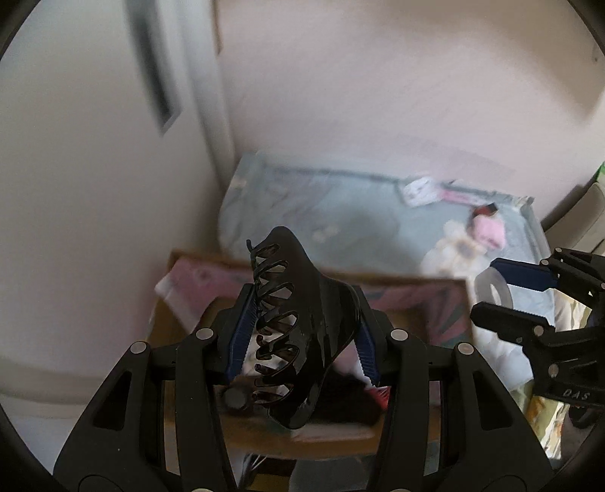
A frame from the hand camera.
Q: Camera-to-spot at column 171, row 205 range?
[A] 450 mm
[B] 153 mm
[C] 262 mm
A: C
Q: Need the farther of the spot at column 221, row 126 and the spot at column 346, row 60 from the camera.
[A] the spot at column 221, row 126
[B] the spot at column 346, row 60
A: A
Q: depth check: the spot at column 162, row 119 beyond the spot at column 182, row 195?
[A] No
[B] Yes
A: A
Q: From the camera, how far is the spot at column 332, row 154?
[A] 702 mm
[B] 1313 mm
[C] 2455 mm
[D] 375 mm
A: D
Q: If I'm looking through this camera, how far away is the spot at column 452, row 185?
[A] 215 mm
[B] 389 mm
A: B
Q: The spot at column 162, row 119 is how far from the spot at column 182, row 195?
[A] 311 mm
[B] 111 mm
[C] 156 mm
[D] 220 mm
A: B
Q: In the actual world, the spot at column 171, row 205 is how far from the spot at column 332, row 154?
[A] 61 mm
[B] 29 mm
[C] 267 mm
[D] 127 mm
A: C
